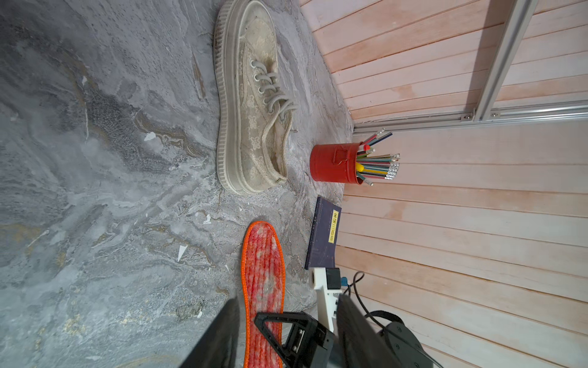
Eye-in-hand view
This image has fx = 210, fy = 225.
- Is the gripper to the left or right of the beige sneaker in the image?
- right
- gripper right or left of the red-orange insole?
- right
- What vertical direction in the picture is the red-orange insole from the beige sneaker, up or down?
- down
